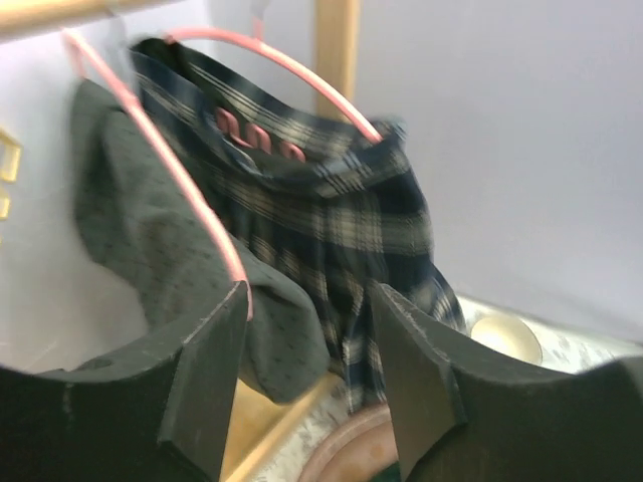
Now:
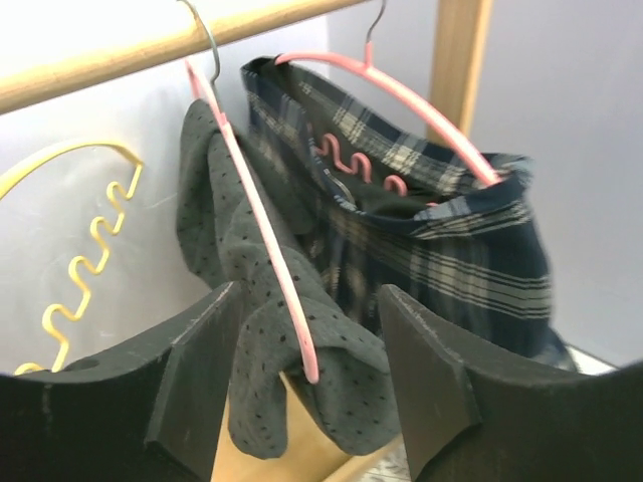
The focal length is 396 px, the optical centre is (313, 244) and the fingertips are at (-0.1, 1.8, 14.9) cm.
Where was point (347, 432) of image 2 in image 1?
[277, 379]
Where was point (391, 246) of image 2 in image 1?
[295, 211]
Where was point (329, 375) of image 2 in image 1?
[259, 315]
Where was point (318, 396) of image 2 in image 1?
[251, 339]
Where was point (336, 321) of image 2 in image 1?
[259, 266]
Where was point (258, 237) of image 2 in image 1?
[178, 202]
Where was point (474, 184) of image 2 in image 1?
[362, 147]
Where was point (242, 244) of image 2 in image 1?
[158, 212]
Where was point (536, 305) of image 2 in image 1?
[421, 243]
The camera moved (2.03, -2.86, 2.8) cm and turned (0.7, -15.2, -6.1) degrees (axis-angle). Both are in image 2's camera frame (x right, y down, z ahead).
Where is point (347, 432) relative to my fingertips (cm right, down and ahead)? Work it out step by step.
Same point in image 1: (277, 379)
Lens distortion: small
With the camera's turn undone = (277, 379) rotated by (-0.7, 15.2, 6.1) degrees = (368, 386)
Shift in y = 386 − 432 = -46 px
Pixels from centre = 386 − 244 = 142 px
Depth = (focal length × move down − pixels from centre × move ahead) / shift = (396 × (-2.86) − 142 × 2.8) / (-46) = (-1132.56 − 397.6) / (-46) = -1530.16 / (-46) = 33.3 cm
Right of the camera = (x − centre x) × depth / focal length = (347 − 313) × 33.3 / 396 = 2.9 cm
Down from the camera = (y − centre y) × depth / focal length = (432 − 244) × 33.3 / 396 = 15.8 cm
Offset = (right, down, depth) − fingertips = (2.9, 15.8, 33.3) − (-0.1, 1.8, 14.9) = (3.0, 14.0, 18.4) cm
If I closed now, would that point be between the fingertips? no
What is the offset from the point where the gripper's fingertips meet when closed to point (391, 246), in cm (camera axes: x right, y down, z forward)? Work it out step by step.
Same point in image 1: (295, 211)
Lens distortion: small
With the camera's turn undone = (295, 211) rotated by (-0.7, 15.2, 6.1) degrees = (405, 219)
Shift in y = 219 − 246 = -27 px
Pixels from centre = 219 − 244 = -25 px
Depth = (focal length × move down − pixels from centre × move ahead) / shift = (396 × (-2.86) − (-25) × 2.8) / (-27) = (-1132.56 − (-70)) / (-27) = -1062.56 / (-27) = 39.4 cm
Right of the camera = (x − centre x) × depth / focal length = (391 − 313) × 39.4 / 396 = 7.8 cm
Down from the camera = (y − centre y) × depth / focal length = (246 − 244) × 39.4 / 396 = 0.2 cm
Offset = (right, down, depth) − fingertips = (7.8, 0.2, 39.4) − (-0.1, 1.8, 14.9) = (7.9, -1.6, 24.5) cm
If I closed now, would that point be between the fingertips? no
